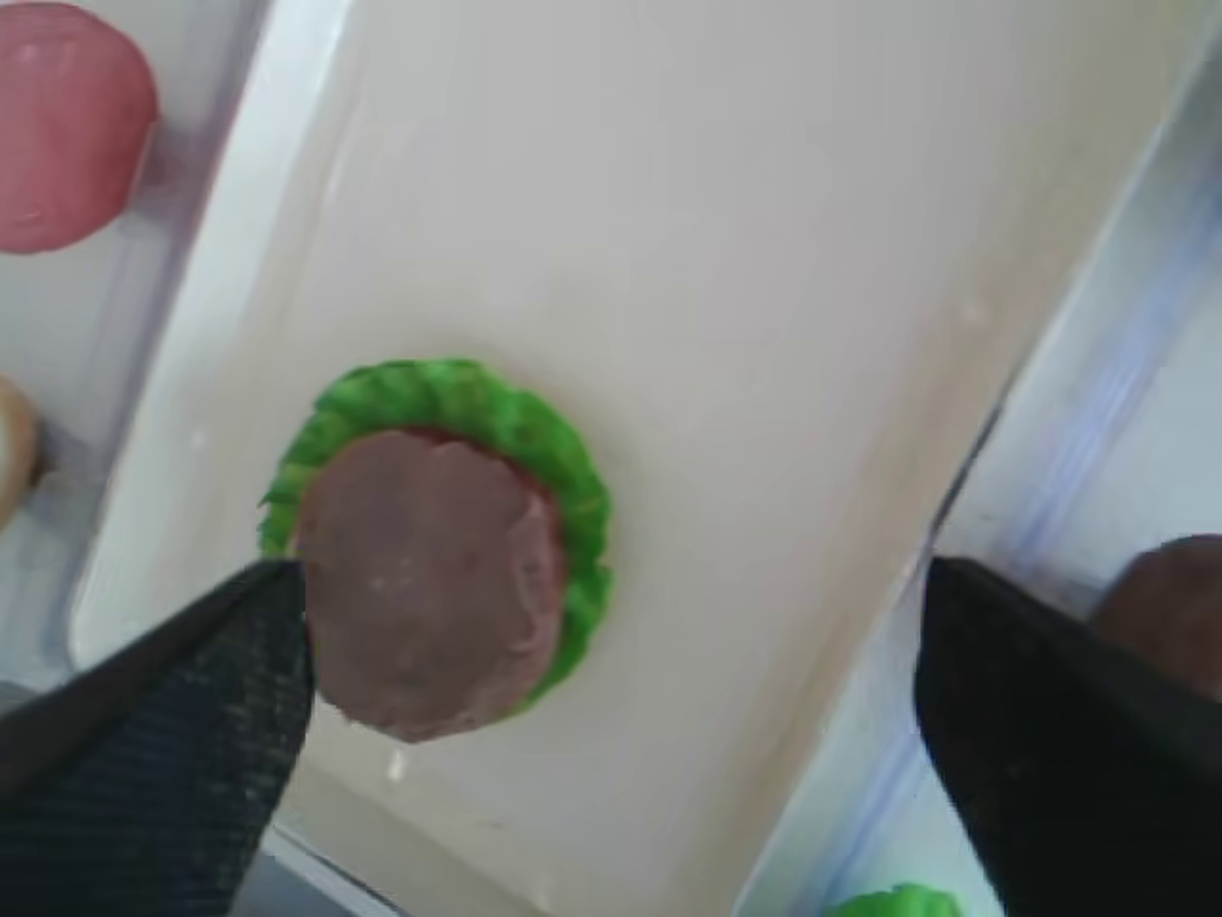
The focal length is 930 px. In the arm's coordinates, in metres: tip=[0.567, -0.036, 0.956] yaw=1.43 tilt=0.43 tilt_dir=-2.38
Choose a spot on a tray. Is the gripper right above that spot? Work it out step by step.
Tray: at (764, 383)
Where the gripper would land: (798, 455)
Offset right in the image ≈ -0.011 m
Offset up in the image ≈ 0.022 m
Image right, in the arm's axes = (cos(yaw), sin(yaw)) = (cos(1.43), sin(1.43)) = (0.140, 0.990)
Image up, in the arm's axes = (-sin(yaw), cos(yaw)) = (-0.990, 0.140)
Move = offset right × image right + offset up × image up = -0.011 × (0.140, 0.990) + 0.022 × (-0.990, 0.140) = (-0.023, -0.008) m
New position = tip + move = (0.567, -0.036) + (-0.023, -0.008) = (0.544, -0.044) m
Length of the move = √((-0.023)² + (-0.008)²) = 0.024 m
Lined up (within 0.02 m)? 0.024 ≥ 0.02, so no
